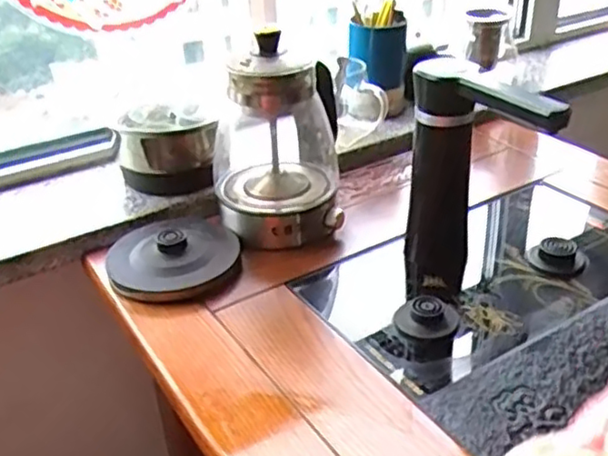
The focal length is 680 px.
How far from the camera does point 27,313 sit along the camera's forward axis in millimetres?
781

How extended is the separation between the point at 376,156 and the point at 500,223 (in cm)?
62.8

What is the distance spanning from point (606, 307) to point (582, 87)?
0.686 meters

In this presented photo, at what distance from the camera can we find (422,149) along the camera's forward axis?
0.637 meters

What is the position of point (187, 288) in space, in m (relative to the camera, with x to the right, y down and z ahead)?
(-0.114, 0.059, 0.661)

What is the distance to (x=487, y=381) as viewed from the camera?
1.751 feet

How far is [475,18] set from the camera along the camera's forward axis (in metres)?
1.025

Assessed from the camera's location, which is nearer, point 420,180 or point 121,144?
point 420,180

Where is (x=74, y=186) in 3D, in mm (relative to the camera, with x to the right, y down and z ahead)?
(-275, -50, 815)

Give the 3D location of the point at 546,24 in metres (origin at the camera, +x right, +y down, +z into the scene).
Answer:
(0.437, -0.367, 1.211)

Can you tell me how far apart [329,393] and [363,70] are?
0.475 metres

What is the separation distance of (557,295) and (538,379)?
0.401 feet

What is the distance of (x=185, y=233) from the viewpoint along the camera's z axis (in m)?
0.683

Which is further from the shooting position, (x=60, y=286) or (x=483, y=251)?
(x=483, y=251)

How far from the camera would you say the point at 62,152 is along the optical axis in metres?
0.830

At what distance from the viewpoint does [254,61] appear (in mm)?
645

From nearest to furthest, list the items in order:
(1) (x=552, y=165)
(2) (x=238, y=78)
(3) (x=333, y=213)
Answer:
(2) (x=238, y=78), (3) (x=333, y=213), (1) (x=552, y=165)

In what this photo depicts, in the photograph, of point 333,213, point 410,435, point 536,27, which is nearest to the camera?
point 410,435

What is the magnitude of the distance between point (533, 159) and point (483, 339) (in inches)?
32.42

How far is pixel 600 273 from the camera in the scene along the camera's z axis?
2.147 feet

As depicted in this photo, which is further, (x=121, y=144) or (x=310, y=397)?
(x=121, y=144)

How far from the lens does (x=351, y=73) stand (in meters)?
0.879

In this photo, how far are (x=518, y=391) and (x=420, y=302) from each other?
11.7 cm
